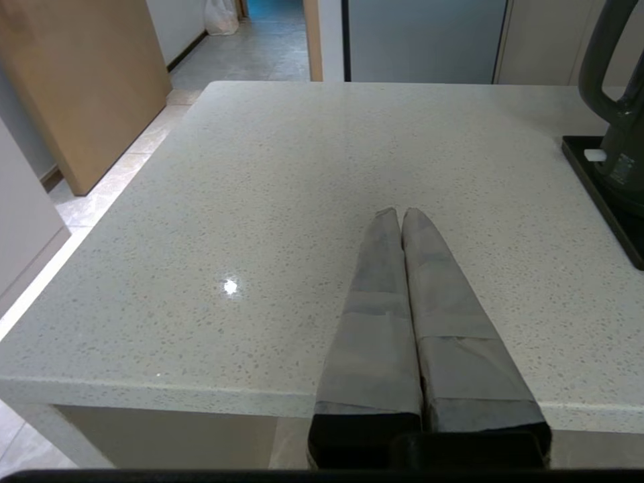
Query: What's the straight distance from point (55,429) over to point (26,199)? Answer in inches. Leave out the unit.
Result: 65.6
Query: Point (31,74): more than 200 inches from the lens or not?
Result: no
Query: Distance of point (579,228) from the lens? Answer in inches. Leave out the unit.
Result: 17.6
Query: whats closer to the camera point (606,408) or point (580,36)
Result: point (606,408)
Query: Find which of point (55,429) and point (270,111) lies farther from the camera.
Result: point (270,111)
Query: If I'm looking through this camera, how far away is point (26,199)? Answer in inches. Leave out the unit.
Result: 70.4
